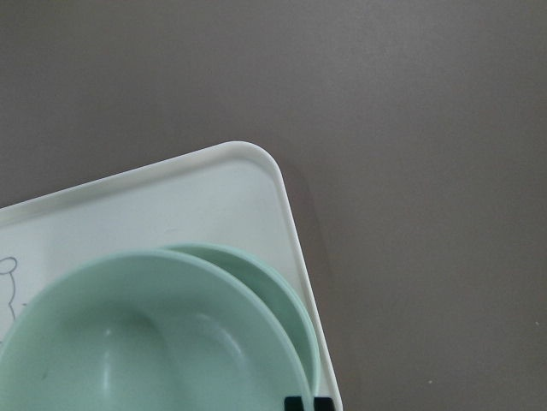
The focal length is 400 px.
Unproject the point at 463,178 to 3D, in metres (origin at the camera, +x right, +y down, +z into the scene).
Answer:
(0.130, -0.018, 0.272)

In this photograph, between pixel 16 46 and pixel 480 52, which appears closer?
pixel 480 52

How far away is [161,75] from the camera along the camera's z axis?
0.313m

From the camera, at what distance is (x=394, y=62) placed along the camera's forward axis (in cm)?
29.0

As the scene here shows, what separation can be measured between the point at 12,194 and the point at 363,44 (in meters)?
0.299

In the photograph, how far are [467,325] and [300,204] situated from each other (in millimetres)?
137

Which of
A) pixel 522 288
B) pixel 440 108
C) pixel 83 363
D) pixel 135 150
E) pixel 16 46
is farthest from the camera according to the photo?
pixel 16 46

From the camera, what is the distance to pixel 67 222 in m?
0.304

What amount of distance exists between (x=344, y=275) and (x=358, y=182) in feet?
0.216

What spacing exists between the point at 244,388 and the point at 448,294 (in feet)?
0.481

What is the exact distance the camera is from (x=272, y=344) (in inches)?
8.73

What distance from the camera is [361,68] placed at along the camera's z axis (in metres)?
0.293

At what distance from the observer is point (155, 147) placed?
305 millimetres

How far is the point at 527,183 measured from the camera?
26.6 cm

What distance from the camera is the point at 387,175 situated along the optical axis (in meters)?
0.279

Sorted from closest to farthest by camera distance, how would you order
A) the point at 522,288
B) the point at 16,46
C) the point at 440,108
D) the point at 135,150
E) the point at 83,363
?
the point at 83,363 < the point at 522,288 < the point at 440,108 < the point at 135,150 < the point at 16,46

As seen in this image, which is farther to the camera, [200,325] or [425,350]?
[425,350]

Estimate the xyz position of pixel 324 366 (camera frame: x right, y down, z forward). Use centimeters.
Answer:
(3.3, 10.9, 26.6)

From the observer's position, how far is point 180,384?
0.213 meters

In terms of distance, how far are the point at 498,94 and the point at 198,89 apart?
0.219 m

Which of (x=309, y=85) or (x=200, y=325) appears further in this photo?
(x=309, y=85)

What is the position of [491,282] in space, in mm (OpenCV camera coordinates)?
(143, 51, 261)

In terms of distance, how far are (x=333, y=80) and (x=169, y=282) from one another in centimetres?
18.5
